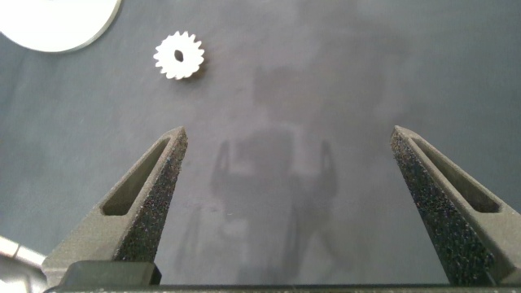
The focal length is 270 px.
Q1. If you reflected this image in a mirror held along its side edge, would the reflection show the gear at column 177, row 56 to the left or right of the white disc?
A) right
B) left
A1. B

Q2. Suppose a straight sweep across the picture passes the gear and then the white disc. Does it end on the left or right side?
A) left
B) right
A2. A

